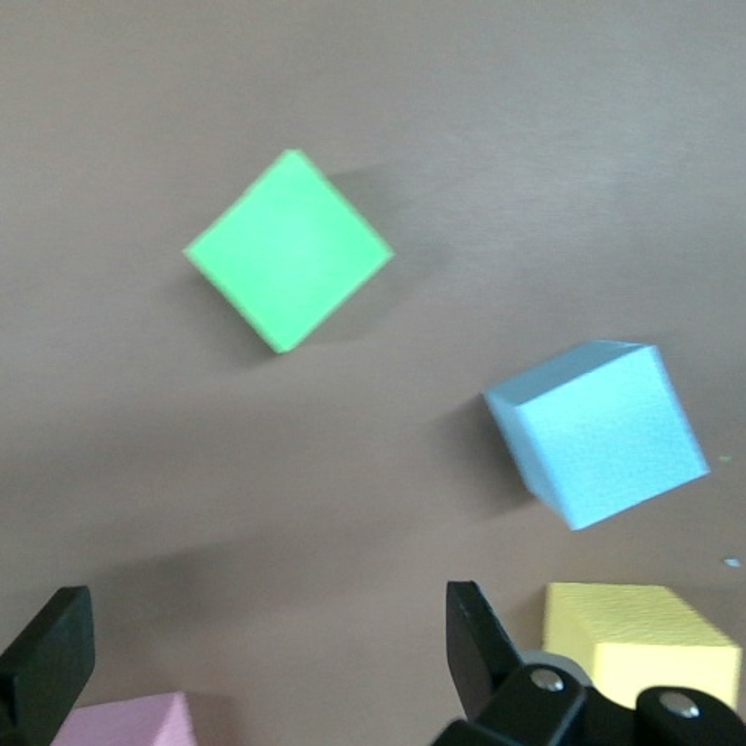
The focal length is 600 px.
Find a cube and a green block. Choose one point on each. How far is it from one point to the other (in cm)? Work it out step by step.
Cube: pixel (636, 637), depth ≈ 26.7 cm
Green block: pixel (286, 255), depth ≈ 24.8 cm
Difference across the image ≈ 22.8 cm
Depth difference = 26.7 − 24.8 = 1.9 cm
Distance = √(difference across the image² + depth difference²) = √(22.8² + 1.9²) = 22.9 cm
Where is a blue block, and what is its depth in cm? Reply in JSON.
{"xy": [594, 426], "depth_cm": 24.9}
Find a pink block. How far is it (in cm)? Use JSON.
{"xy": [148, 721], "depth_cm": 30.7}
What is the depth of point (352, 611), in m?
0.323
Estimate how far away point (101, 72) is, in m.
0.299
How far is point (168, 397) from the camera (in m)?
0.314
